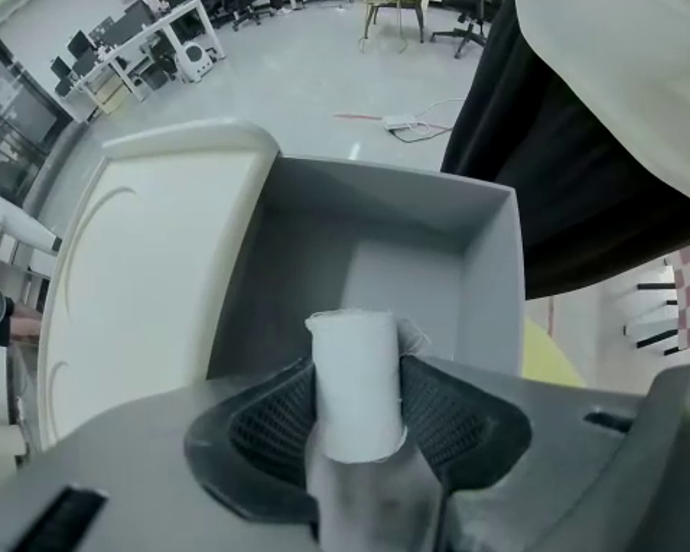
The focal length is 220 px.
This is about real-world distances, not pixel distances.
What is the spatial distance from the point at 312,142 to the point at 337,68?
2.896 feet

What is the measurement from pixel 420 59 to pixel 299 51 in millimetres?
1159

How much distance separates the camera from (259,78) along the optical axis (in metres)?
1.387

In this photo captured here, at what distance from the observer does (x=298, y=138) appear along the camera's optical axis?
112.3cm

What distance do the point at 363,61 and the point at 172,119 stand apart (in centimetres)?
177.4

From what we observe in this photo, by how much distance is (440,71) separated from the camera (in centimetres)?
115.1

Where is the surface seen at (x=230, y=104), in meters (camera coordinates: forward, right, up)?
(1.330, -0.942, 1.327)

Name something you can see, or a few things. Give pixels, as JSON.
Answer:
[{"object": "box", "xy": [498, 262]}]

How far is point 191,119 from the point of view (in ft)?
4.466

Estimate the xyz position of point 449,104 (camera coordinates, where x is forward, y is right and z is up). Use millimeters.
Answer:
(1056, 663, 1088)

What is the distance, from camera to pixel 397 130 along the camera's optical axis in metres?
1.043

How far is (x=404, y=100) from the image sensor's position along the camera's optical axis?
1.101 meters

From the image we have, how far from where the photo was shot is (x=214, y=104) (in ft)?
4.487

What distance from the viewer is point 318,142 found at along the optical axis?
1092 millimetres
